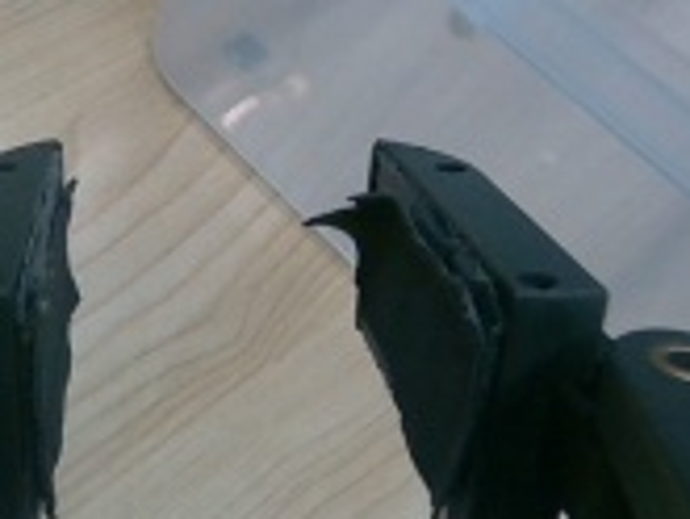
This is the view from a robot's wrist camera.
Compare the depth of the surface at (x=687, y=43) and the surface at (x=428, y=282); which is closer to the camera?
the surface at (x=428, y=282)

Work out how far the surface at (x=123, y=39) is from the camera's viewpoint. Use millimetres.
about 256 millimeters

how much further is the surface at (x=269, y=85) than the surface at (x=541, y=286) from the cam
Use millimetres.
about 136 millimeters

At what distance from the camera does the surface at (x=357, y=403) appear? Use millimetres.
about 222 millimeters

For this image, determine the depth of the surface at (x=612, y=429). Use millimetres.
about 79 millimeters

If you stretched a string from the surface at (x=612, y=429) straight to the surface at (x=357, y=403), how long would it be? Use millimetres.
about 146 millimeters

Give the 3D distance separating the surface at (x=687, y=43) and the surface at (x=269, y=85). Use millimetres.
about 166 millimeters

Distance from the surface at (x=428, y=282) to the surface at (x=541, y=286)? Use millimetres.
about 13 millimeters

